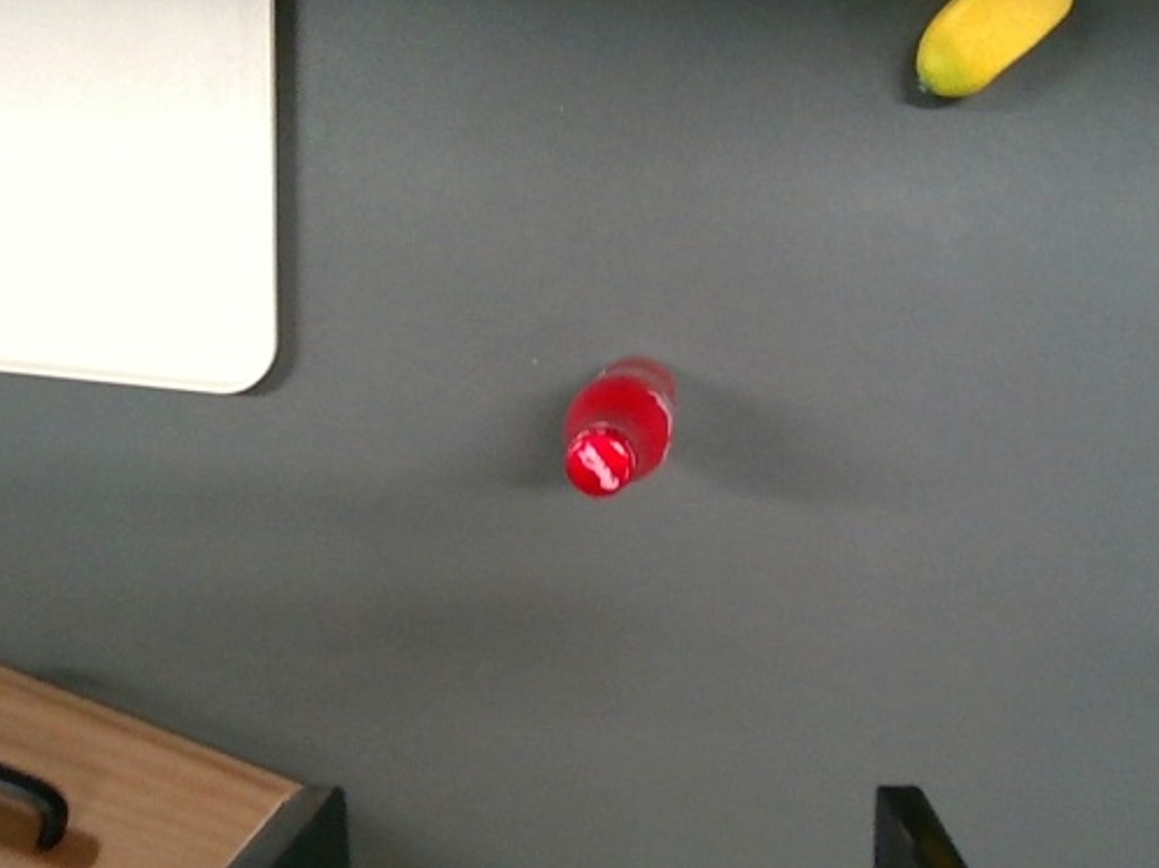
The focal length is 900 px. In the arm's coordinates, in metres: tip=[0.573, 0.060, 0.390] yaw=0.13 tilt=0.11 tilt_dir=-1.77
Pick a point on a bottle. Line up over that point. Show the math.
Bottle: at (617, 422)
Going straight down, the gripper lands at: (667, 433)
Offset right in the image: about -0.015 m
Offset up in the image: about 0.031 m
Image right, in the arm's axes = (cos(yaw), sin(yaw)) = (cos(0.13), sin(0.13)) = (0.992, 0.130)
Image up, in the arm's axes = (-sin(yaw), cos(yaw)) = (-0.130, 0.992)
Move = offset right * image right + offset up * image up = -0.015 * (0.992, 0.130) + 0.031 * (-0.130, 0.992) = (-0.019, 0.029) m
New position = tip + move = (0.573, 0.060) + (-0.019, 0.029) = (0.554, 0.089) m
Length of the move = sqrt((-0.019)^2 + 0.029^2) = 0.035 m
Lined up before the move (within 0.02 m)? 0.035 >= 0.02, so no
